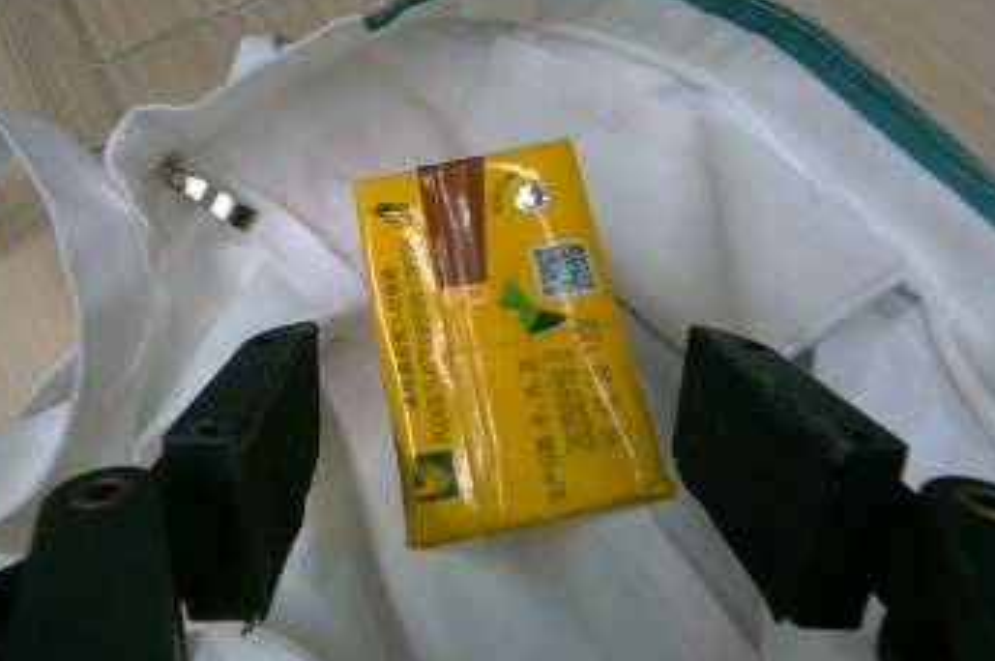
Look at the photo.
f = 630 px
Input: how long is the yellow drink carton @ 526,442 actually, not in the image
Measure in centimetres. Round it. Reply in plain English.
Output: Lengthwise, the yellow drink carton @ 526,442 comes in at around 6 cm.
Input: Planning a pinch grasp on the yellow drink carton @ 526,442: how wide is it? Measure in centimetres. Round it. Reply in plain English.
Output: Side to side, the width of the yellow drink carton @ 526,442 is about 4 cm.
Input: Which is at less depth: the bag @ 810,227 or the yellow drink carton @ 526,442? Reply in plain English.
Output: Of the bag @ 810,227 and the yellow drink carton @ 526,442, the shallower in depth is the yellow drink carton.
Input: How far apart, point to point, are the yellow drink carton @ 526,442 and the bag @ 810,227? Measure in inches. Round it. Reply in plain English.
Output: A straight line from the yellow drink carton @ 526,442 to the bag @ 810,227 would be 4 in long.
